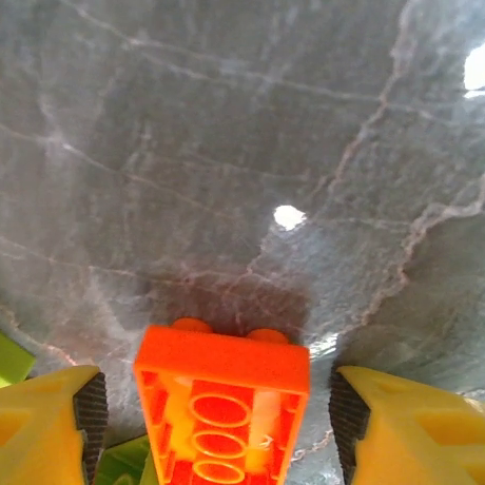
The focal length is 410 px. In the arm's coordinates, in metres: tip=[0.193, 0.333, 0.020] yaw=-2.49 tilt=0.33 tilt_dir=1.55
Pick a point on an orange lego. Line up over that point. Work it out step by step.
Orange lego: at (224, 398)
Spot straight below the gripper: (218, 383)
Offset right in the image ≈ 0.003 m
Offset up in the image ≈ 0.012 m (measured in the arm's xy plane; from this camera angle, the point appears below the landing spot)
Image right, in the arm's axes = (cos(yaw), sin(yaw)) = (cos(-2.49), sin(-2.49)) = (-0.795, -0.606)
Image up, in the arm's axes = (-sin(yaw), cos(yaw)) = (0.606, -0.795)
Move = offset right × image right + offset up × image up = 0.003 × (-0.795, -0.606) + 0.012 × (0.606, -0.795) = (0.005, -0.011) m
Target = tip + move = (0.193, 0.333) + (0.005, -0.011) = (0.198, 0.322) m
Distance to move = √(0.005² + (-0.011)²) = 0.012 m
Already lined up (within 0.02 m)? 0.012 < 0.02, so yes
